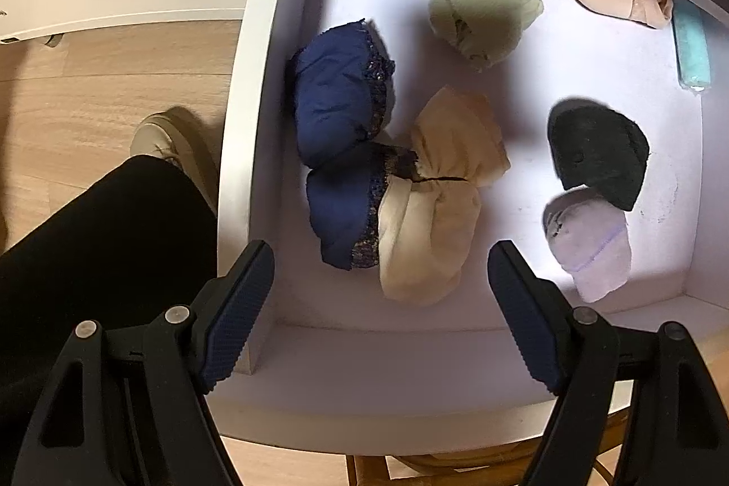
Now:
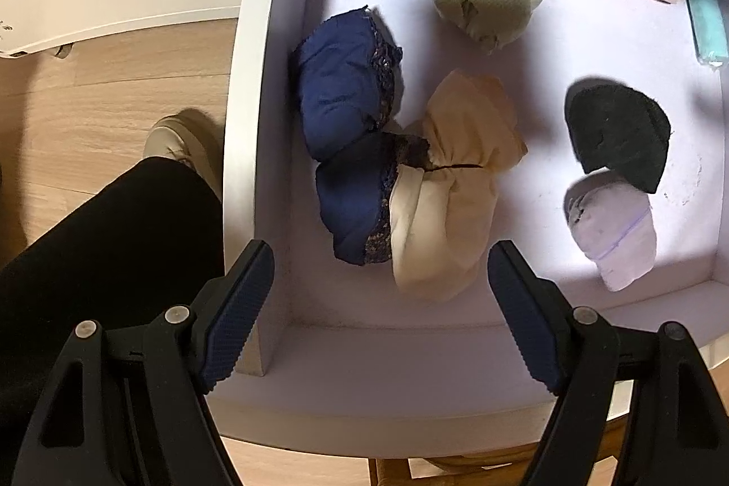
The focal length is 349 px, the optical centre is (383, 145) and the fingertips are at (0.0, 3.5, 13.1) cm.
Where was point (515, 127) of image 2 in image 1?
[500, 143]
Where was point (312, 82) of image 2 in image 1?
[308, 91]
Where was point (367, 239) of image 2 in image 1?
[354, 245]
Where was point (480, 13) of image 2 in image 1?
[472, 32]
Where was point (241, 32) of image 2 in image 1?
[244, 39]
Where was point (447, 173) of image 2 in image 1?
[433, 185]
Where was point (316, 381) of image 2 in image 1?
[302, 380]
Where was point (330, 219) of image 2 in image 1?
[319, 224]
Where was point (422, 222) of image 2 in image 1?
[408, 230]
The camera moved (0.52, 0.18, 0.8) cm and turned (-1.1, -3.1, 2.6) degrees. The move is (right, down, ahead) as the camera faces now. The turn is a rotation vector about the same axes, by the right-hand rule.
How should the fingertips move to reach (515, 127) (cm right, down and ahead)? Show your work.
In image 1: (500, 143)
Lens distortion: small
With the camera's turn undone = (500, 143) rotated by (1.1, 3.1, -2.6) degrees = (521, 130)
Parallax in x = 521 - 515 = 6 px, too small to triangulate
Depth ≈ 18.7 cm
Right of the camera ≈ 7.5 cm
Down from the camera ≈ -1.0 cm
Offset = (right, down, depth) - fingertips = (7.5, -1.0, 18.7) - (0.0, 3.5, 13.1) = (7.5, -4.5, 5.6) cm
Is that point where the fingertips would close? no
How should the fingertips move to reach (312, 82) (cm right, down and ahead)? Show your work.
In image 1: (308, 91)
Lens distortion: small
With the camera's turn undone = (308, 91) rotated by (1.1, 3.1, -2.6) degrees = (325, 88)
Parallax in x = 325 - 312 = 13 px
Pixels from centre = 325 - 383 = -58 px
Depth = (focal length × move right - pixels from centre × move ahead) / parallax = (349 × 0.52 - (-58) × 0.8) / 13 = (181.48 - (-46.4)) / 13 = 227.88 / 13 = 17.5 cm
Right of the camera = (x - centre x) × depth / focal length = (312 - 383) × 17.5 / 349 = -3.6 cm
Down from the camera = (y - centre y) × depth / focal length = (82 - 145) × 17.5 / 349 = -3.2 cm
Offset = (right, down, depth) - fingertips = (-3.6, -3.2, 17.5) - (0.0, 3.5, 13.1) = (-3.6, -6.7, 4.4) cm
Is that point where the fingertips would close? no
